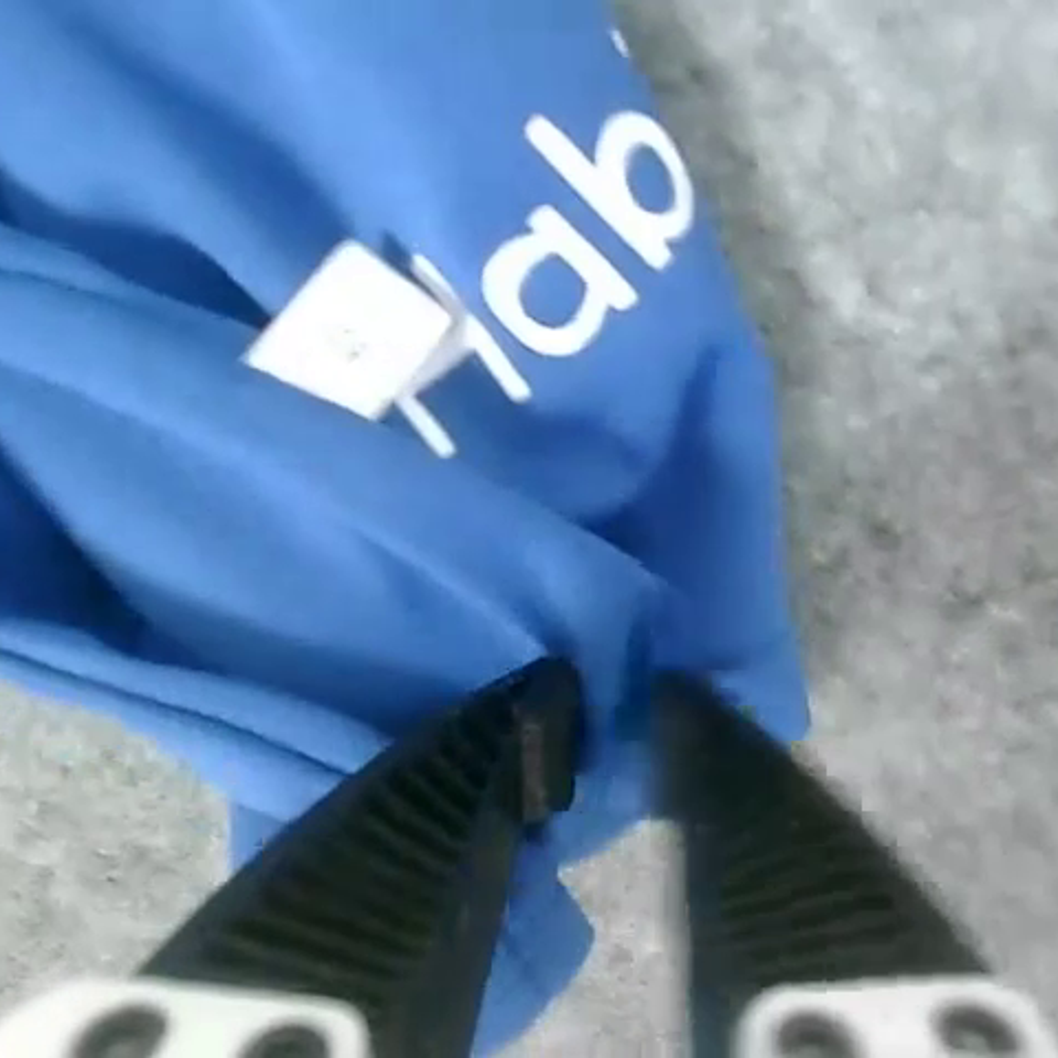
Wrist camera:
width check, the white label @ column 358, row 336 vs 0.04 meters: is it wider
Nope.
